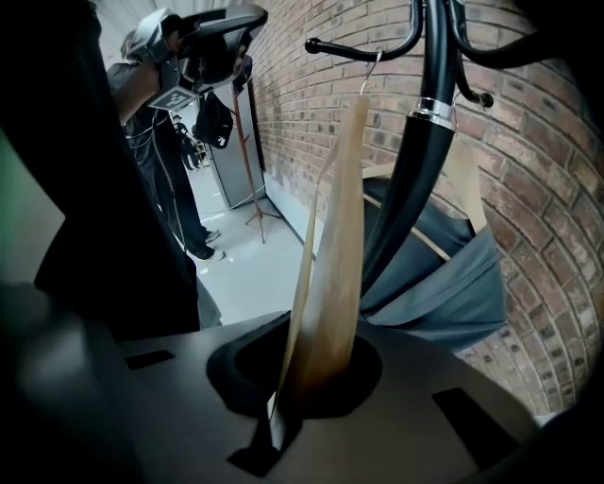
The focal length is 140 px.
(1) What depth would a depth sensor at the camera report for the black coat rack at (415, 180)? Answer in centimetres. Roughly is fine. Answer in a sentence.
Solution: The camera is 12cm from the black coat rack at (415, 180).
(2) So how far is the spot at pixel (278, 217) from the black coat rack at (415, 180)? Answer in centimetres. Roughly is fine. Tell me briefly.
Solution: 147cm or so.
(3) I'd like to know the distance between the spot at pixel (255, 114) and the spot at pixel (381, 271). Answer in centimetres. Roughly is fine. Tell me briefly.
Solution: Looks like 183cm.
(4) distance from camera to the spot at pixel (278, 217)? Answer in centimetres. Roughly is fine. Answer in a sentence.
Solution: I'd estimate 154cm.
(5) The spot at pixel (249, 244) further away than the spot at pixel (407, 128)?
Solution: yes
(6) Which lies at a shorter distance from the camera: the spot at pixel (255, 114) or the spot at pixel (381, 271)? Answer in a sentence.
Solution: The spot at pixel (381, 271) is nearer.
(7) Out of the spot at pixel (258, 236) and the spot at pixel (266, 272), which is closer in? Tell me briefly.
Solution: the spot at pixel (266, 272)
